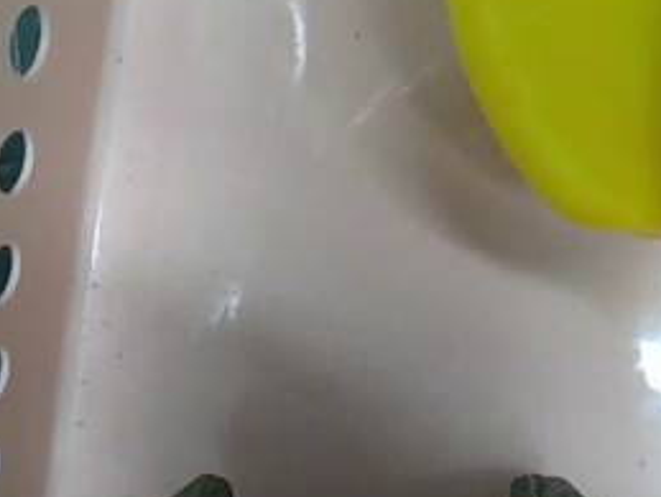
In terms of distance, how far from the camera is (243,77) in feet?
0.462

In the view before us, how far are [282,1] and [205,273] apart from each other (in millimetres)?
39

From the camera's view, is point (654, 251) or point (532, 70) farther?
point (654, 251)

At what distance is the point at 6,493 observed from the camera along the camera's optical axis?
0.491 feet

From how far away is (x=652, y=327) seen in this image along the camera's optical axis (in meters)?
0.135

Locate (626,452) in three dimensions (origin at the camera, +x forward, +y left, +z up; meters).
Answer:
(0.140, -0.043, -0.029)

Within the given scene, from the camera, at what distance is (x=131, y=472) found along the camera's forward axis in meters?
0.157

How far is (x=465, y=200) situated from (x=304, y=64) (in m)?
0.028

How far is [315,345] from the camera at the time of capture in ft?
0.480

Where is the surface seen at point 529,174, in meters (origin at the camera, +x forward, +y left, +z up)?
(0.107, -0.021, 0.008)

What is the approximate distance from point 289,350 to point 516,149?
55mm

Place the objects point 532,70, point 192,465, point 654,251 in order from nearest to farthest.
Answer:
point 532,70, point 654,251, point 192,465

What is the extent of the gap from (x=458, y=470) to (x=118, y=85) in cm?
7.3

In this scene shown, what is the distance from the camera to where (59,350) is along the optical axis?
0.501ft

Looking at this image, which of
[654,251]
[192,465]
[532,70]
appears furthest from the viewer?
[192,465]

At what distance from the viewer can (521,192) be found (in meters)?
0.135

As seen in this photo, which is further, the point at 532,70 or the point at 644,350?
the point at 644,350

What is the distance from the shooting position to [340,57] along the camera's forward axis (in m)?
0.137

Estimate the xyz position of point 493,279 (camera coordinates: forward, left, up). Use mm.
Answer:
(139, -23, -4)

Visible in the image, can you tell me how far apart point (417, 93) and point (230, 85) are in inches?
1.00

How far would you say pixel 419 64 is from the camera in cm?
13.5

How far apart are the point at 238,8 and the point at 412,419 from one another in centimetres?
6.1

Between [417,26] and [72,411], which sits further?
[72,411]
